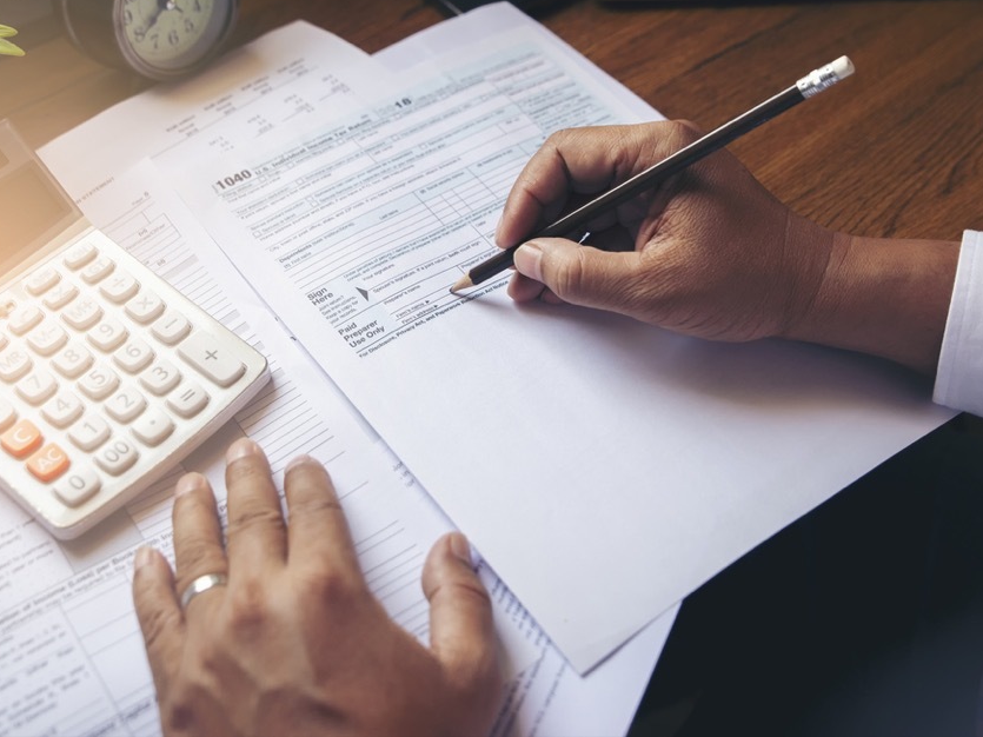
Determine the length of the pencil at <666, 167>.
Best guess, 19.7 cm.
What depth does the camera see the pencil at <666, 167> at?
Around 56.0 cm.
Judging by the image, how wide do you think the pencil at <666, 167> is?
I'd say 0.8 cm.
